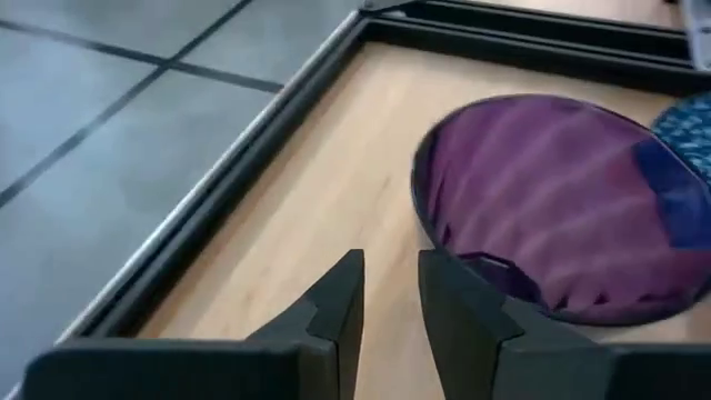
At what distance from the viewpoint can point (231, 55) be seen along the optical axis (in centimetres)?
188.6

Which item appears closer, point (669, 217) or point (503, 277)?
point (669, 217)

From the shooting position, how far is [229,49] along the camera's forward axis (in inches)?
75.59

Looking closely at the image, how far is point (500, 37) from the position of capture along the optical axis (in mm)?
350

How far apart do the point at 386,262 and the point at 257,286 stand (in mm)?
81

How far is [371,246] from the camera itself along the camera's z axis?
0.234 meters

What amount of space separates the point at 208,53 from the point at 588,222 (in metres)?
2.132

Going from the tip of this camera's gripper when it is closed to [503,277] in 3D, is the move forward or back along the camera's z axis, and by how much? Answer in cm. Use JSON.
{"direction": "forward", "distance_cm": 5.5}

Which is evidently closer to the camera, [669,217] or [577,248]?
[669,217]

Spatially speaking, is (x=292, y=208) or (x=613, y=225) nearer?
(x=613, y=225)

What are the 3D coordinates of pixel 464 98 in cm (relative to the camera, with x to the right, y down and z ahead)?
(9.5, -9.3, 32.0)

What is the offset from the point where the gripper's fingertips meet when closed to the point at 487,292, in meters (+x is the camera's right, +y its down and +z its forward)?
(0.017, 0.000, -0.034)

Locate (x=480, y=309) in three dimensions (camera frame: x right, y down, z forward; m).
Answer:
(0.023, 0.020, 0.069)

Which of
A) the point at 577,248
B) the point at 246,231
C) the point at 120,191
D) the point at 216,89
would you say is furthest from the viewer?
the point at 216,89

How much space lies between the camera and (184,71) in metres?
1.818

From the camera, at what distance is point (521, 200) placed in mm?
163

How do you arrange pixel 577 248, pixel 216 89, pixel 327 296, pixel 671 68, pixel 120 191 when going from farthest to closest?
pixel 216 89, pixel 120 191, pixel 671 68, pixel 577 248, pixel 327 296

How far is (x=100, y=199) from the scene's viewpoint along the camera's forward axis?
1329mm

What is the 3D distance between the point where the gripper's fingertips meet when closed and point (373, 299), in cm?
11.0

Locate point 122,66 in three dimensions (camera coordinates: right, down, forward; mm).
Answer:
(-1233, -718, 1868)

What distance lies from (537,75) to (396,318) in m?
0.267

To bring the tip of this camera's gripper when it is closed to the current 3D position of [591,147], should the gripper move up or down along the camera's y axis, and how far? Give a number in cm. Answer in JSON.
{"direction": "up", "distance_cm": 4.2}

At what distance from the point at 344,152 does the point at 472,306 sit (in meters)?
0.229

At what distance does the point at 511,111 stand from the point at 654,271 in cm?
7.8

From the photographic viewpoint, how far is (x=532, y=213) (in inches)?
6.39

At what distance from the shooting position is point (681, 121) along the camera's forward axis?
0.246 m

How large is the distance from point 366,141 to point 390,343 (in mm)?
161
